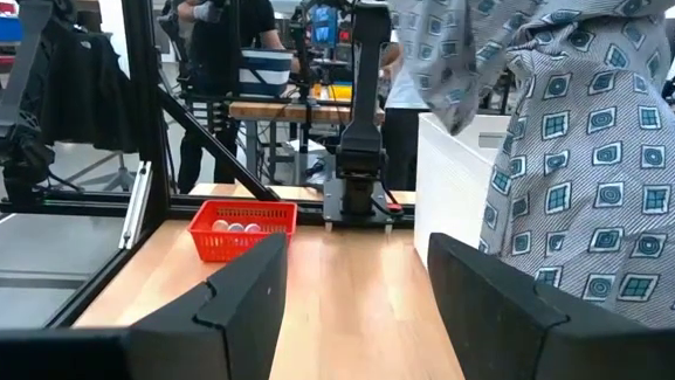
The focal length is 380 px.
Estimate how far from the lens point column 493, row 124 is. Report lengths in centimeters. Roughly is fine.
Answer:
About 60 centimeters.
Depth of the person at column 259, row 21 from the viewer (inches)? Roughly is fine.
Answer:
The depth is 76 inches.
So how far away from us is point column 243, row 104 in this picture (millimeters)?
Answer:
I'd say 1927 millimeters.
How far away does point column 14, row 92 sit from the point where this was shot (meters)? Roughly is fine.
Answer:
Its depth is about 0.62 meters.
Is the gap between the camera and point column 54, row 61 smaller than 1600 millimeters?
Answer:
Yes.
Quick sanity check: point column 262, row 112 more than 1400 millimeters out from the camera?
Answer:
Yes.
